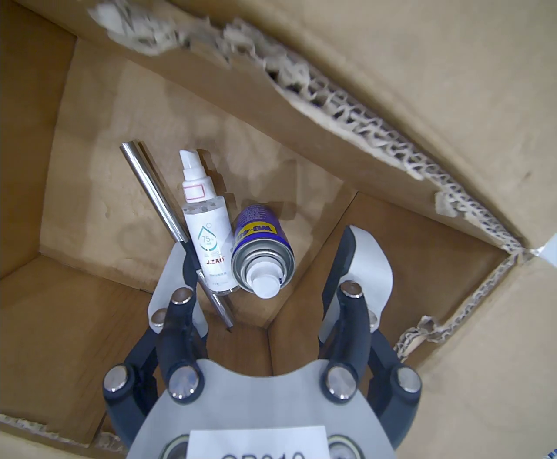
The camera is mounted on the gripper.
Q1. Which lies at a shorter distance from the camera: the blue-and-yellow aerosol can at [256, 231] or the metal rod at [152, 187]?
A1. The blue-and-yellow aerosol can

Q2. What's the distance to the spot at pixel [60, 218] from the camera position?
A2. 205 mm

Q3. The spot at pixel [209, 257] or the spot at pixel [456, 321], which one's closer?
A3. The spot at pixel [456, 321]

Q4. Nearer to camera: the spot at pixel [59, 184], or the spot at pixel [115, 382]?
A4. The spot at pixel [115, 382]

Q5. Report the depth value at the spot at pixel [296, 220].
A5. 235 mm

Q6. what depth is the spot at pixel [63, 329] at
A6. 174 mm

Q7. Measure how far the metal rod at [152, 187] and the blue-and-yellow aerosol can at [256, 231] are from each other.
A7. 115 mm

